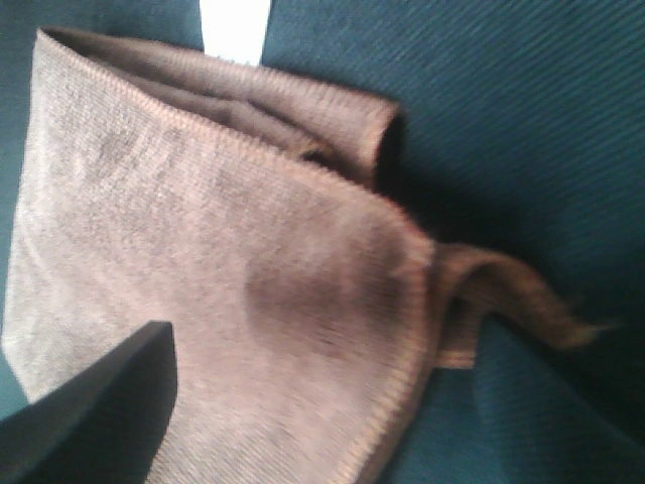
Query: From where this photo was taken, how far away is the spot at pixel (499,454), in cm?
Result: 10.9 centimeters
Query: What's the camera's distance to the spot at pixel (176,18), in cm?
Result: 18.7 centimeters
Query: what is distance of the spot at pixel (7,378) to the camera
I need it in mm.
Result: 317 millimeters
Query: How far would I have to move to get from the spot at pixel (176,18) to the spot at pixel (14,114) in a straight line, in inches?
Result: 5.4 inches
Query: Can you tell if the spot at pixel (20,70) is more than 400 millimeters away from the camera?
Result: no
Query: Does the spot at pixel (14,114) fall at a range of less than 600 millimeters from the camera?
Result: yes
